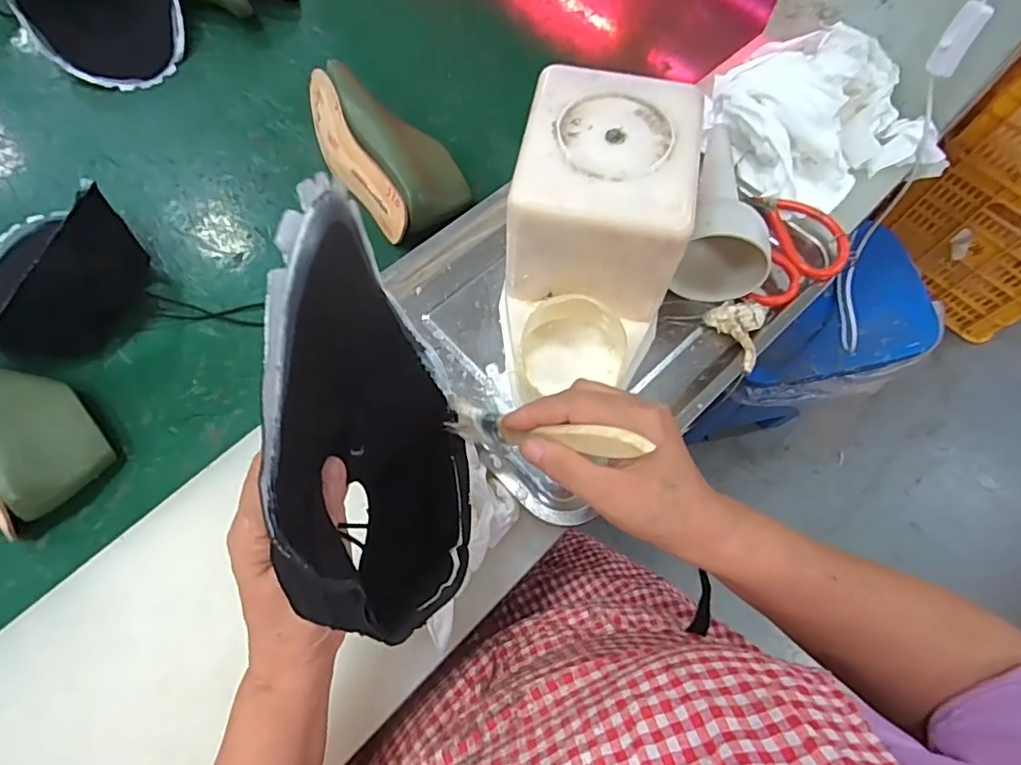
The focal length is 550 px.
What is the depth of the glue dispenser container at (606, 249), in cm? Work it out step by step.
Edge pixels: (559, 65), (529, 402)
Physical size ~ 26.3 cm
Size in the image = sqrt((559 - 529)**2 + (402 - 65)**2) = 338 px
Depth = focal length * physical size / size in the image = 550 * 26.3 / 338 = 42.8 cm
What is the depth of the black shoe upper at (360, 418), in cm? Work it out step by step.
Edge pixels: (340, 184), (340, 631)
Physical size ~ 22.0 cm
Size in the image = 631 - 184 = 447 px
Depth = focal length * physical size / size in the image = 550 * 22.0 / 447 = 27.1 cm
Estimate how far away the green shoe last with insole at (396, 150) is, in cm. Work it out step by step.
Edge pixels: (312, 70), (443, 225)
Physical size ~ 22.9 cm
Size in the image = sqrt((443 - 312)**2 + (225 - 70)**2) = 203 px
Depth = focal length * physical size / size in the image = 550 * 22.9 / 203 = 62.0 cm
